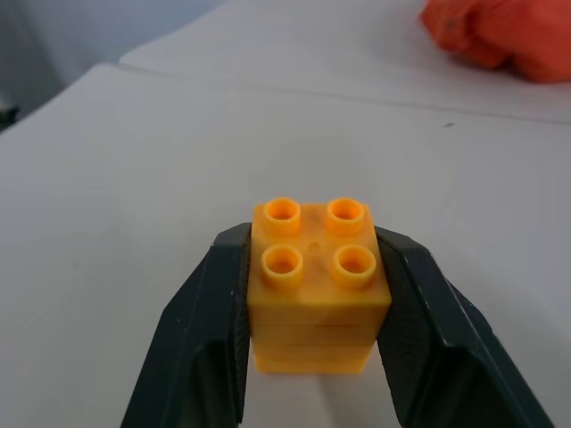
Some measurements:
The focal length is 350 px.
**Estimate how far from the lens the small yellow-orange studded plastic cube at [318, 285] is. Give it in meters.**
0.076m

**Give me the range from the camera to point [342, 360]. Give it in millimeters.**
90mm

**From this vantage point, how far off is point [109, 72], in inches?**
10.4in

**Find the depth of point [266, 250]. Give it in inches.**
3.0in

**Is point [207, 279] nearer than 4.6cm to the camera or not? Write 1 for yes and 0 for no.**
0

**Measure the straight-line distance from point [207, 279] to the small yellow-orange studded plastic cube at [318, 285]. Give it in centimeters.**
2.4cm

